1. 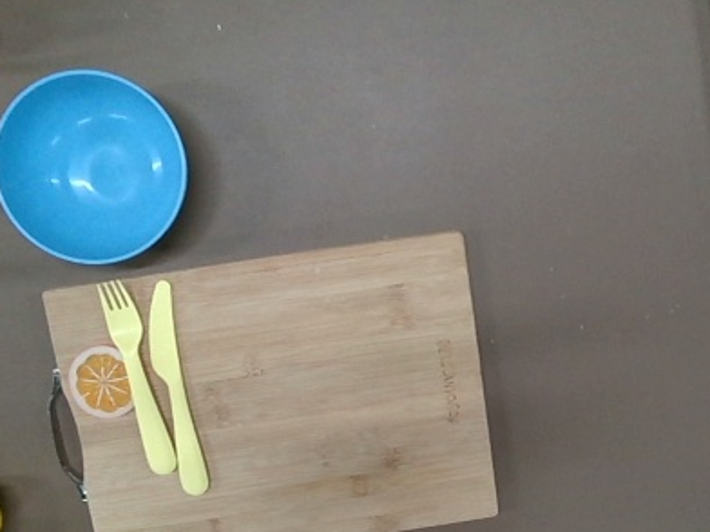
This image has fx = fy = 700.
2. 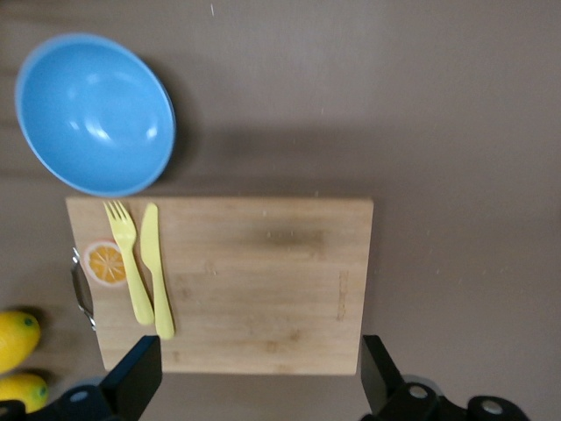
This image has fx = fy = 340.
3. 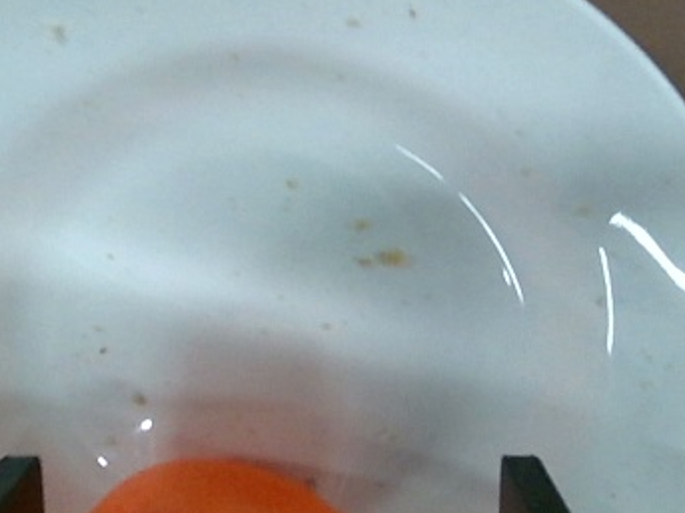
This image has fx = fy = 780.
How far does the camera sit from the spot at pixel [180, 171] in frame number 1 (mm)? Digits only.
528
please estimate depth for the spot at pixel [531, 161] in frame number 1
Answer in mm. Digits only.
552
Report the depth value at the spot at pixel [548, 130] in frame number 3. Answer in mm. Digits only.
174
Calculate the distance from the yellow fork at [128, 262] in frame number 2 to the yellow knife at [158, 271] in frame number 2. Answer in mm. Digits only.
34
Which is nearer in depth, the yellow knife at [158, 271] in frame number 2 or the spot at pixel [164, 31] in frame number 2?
spot at pixel [164, 31] in frame number 2
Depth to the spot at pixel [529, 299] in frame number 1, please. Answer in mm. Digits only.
561
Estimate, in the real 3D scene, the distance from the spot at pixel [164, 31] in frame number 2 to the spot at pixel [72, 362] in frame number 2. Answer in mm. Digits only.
433
